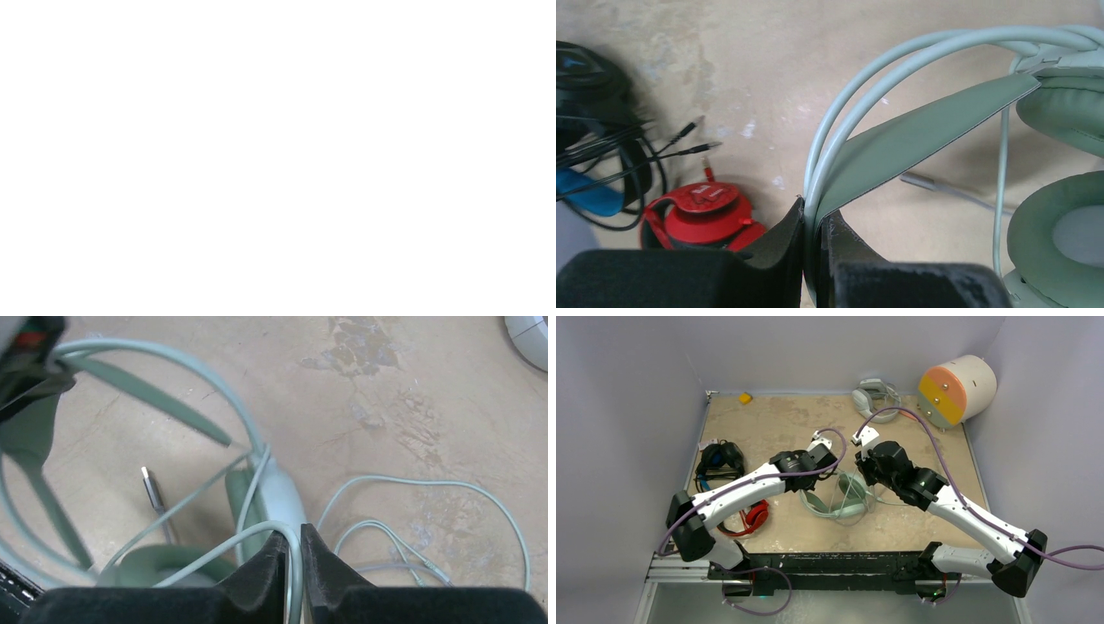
Measured left/right from the fingertips, the metal plug located at (151, 487) sits six inches to the left.
In camera coordinates, the metal plug located at (151, 487) has a depth of fourteen inches.
